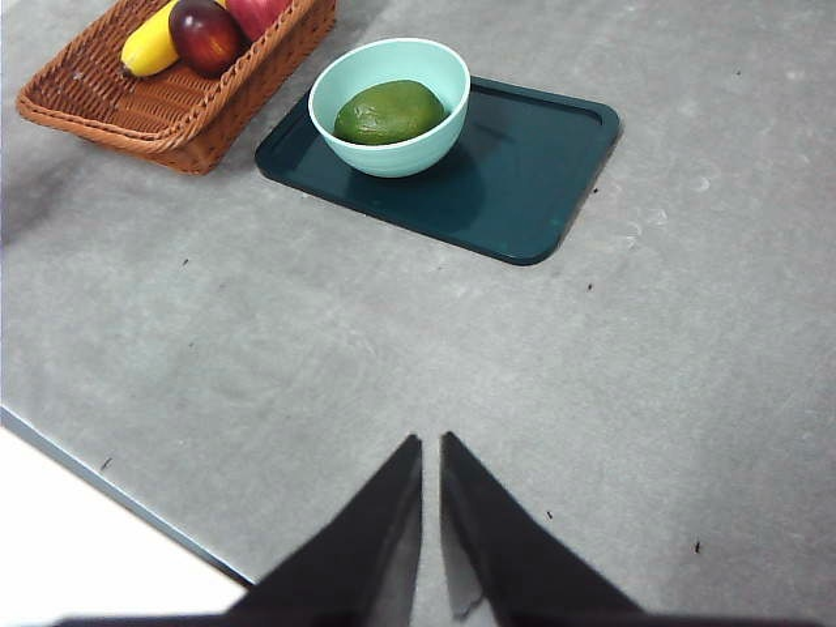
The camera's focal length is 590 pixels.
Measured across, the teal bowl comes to 4.5 inches.
